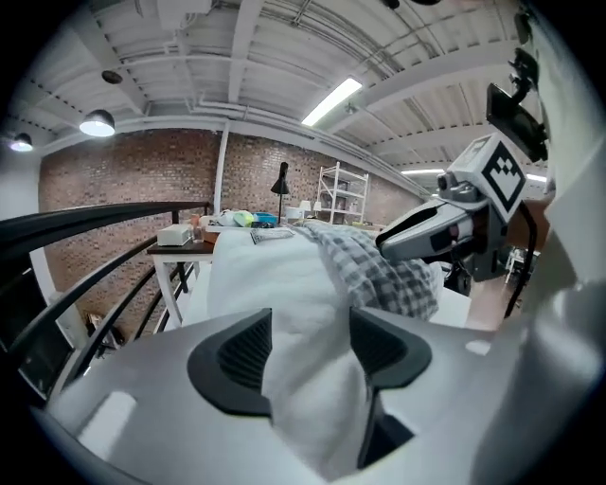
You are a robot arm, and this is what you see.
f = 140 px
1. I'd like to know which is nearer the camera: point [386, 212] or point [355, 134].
point [355, 134]
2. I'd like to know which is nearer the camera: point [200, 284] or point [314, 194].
point [200, 284]
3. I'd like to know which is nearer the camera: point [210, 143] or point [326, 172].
point [210, 143]
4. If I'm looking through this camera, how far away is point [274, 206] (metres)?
2.94
